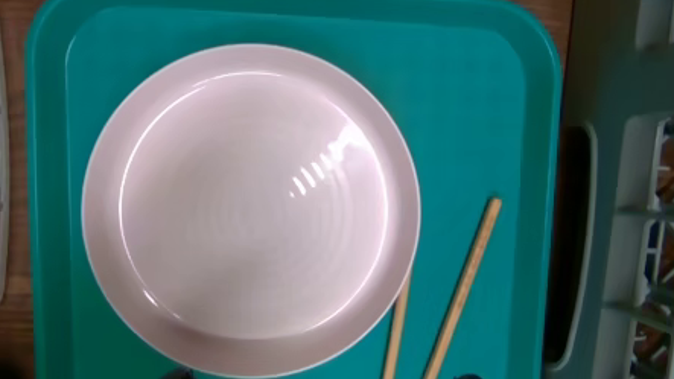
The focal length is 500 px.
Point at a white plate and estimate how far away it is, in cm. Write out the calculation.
Position in the image: (253, 194)
Edges: (82, 210), (419, 210)
Size in the image = 419 − 82 = 337 px
Physical size ≈ 18.5 cm
Distance = focal length × physical size / size in the image = 500 × 18.5 / 337 = 27.4 cm
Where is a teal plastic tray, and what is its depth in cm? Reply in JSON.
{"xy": [449, 55], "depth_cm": 30.0}
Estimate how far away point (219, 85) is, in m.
0.276
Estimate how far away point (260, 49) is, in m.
0.267
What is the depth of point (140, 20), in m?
0.277
